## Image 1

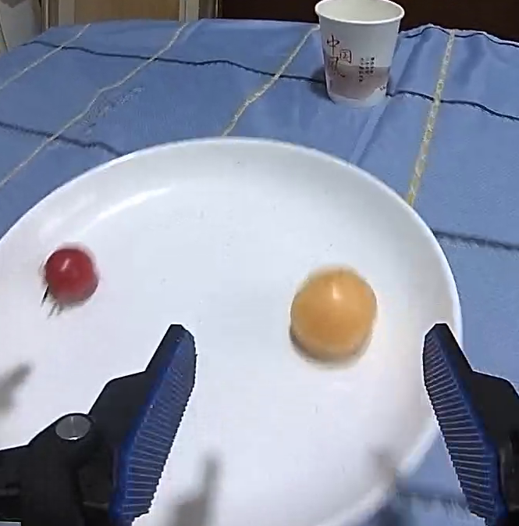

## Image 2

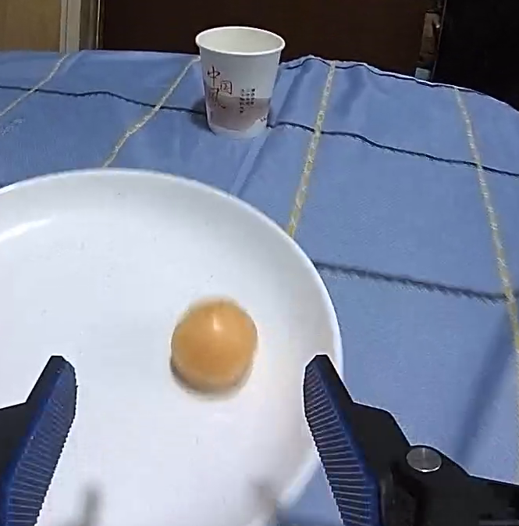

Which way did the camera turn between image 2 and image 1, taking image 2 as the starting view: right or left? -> left
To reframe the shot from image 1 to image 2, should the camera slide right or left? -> right
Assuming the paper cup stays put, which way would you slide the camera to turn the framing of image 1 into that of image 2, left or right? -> right
